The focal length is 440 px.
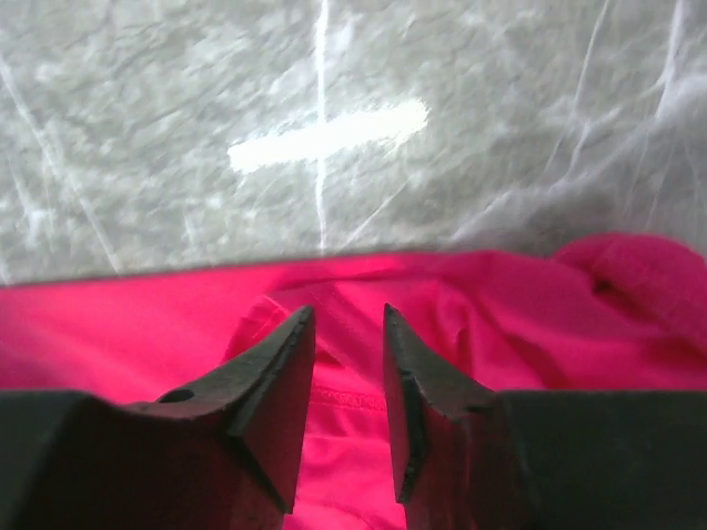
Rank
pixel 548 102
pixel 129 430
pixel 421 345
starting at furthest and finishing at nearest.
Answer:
pixel 548 102 → pixel 421 345 → pixel 129 430

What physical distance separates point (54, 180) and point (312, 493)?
224 mm

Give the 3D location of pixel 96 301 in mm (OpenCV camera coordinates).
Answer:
(-154, 22, 262)

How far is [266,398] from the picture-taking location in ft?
0.25

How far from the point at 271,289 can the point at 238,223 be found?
0.04 m

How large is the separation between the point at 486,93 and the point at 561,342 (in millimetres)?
88

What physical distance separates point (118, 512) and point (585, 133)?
0.16 metres

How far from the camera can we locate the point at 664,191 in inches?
5.55

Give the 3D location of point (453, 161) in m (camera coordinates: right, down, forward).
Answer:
(0.038, -0.039, 0.163)

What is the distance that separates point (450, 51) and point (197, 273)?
6.23 inches

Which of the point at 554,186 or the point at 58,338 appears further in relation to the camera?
the point at 58,338

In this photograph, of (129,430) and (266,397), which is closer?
(129,430)

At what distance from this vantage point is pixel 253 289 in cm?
21.4

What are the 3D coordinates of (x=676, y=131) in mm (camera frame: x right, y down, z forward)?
(102, -42, 134)

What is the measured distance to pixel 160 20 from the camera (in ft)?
0.61

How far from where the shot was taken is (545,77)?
0.14 m

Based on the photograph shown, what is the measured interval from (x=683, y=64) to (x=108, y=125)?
240 mm

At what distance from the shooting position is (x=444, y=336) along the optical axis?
0.17 meters

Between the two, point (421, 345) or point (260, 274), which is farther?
point (260, 274)

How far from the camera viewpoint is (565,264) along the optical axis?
0.14m

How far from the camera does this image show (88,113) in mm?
221

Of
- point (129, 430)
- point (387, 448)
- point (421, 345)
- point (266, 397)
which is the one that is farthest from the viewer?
point (387, 448)

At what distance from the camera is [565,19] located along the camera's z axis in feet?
0.44
